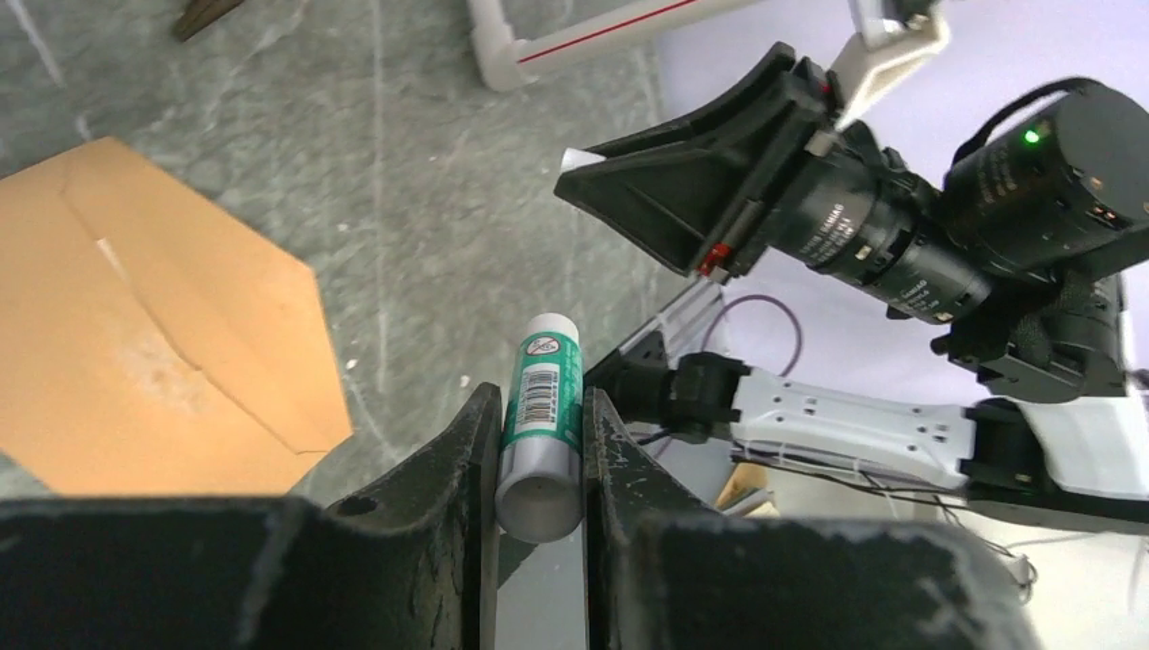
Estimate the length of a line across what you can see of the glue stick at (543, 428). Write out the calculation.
Real size ≈ 1.4 cm
Endpoints: (504, 428), (580, 428)
Apparent size = 580 − 504 = 76 px
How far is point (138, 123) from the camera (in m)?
0.31
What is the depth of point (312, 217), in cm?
38.6
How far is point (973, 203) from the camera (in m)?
0.24
